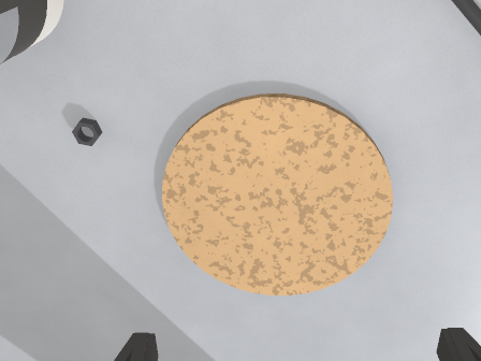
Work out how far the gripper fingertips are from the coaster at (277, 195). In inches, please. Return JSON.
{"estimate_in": 3.5}
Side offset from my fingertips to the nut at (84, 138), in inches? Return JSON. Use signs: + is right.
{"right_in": -3.2}
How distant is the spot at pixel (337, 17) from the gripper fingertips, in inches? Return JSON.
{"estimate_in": 4.5}
